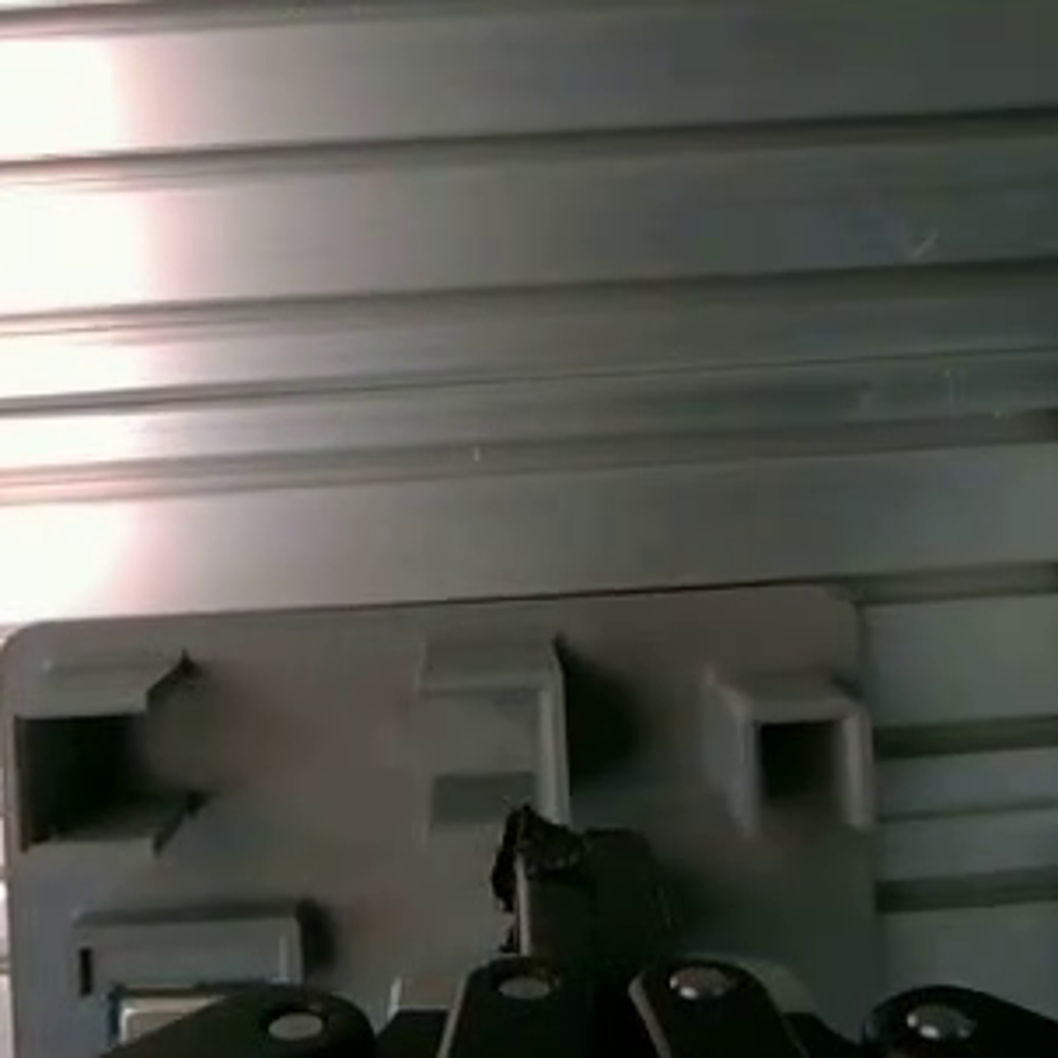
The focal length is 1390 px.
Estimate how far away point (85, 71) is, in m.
0.358
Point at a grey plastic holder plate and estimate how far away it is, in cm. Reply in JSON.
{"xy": [249, 801], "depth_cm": 34.6}
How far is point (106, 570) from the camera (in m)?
0.353
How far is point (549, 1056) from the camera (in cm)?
9.8
